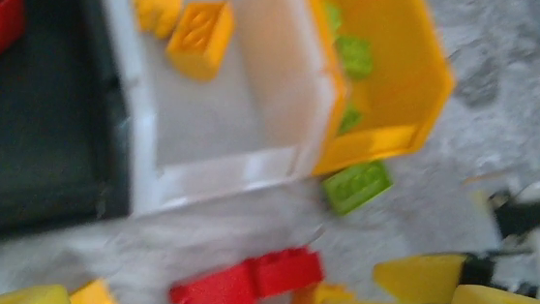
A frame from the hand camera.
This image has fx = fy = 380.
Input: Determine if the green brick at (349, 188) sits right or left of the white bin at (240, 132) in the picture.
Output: right
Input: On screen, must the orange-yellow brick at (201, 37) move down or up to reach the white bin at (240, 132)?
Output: down
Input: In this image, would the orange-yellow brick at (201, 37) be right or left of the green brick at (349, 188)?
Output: left
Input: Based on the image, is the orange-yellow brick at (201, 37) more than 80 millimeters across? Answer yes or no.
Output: no
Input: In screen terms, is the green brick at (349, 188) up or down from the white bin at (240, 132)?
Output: down
